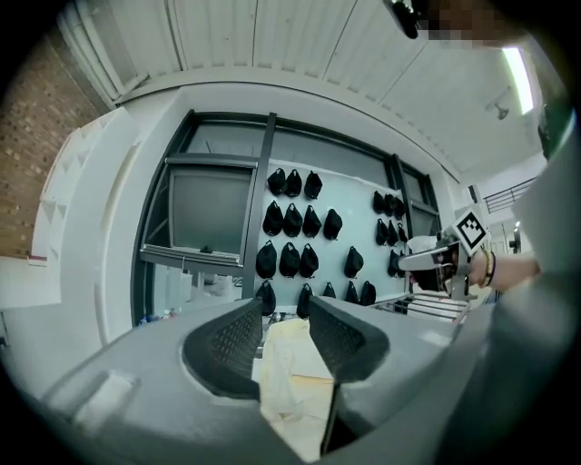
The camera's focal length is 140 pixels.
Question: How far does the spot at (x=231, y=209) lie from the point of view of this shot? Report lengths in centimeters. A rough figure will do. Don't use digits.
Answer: one hundred fourteen centimetres

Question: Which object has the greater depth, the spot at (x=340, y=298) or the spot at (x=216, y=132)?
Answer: the spot at (x=216, y=132)

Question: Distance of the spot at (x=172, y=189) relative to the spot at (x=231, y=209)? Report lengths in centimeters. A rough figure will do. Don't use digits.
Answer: sixty-three centimetres

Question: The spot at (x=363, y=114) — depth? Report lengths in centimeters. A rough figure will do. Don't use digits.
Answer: one hundred thirteen centimetres

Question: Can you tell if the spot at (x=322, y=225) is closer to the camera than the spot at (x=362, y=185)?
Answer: yes

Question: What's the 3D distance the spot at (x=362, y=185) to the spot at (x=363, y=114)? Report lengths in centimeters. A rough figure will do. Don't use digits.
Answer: eighty-two centimetres

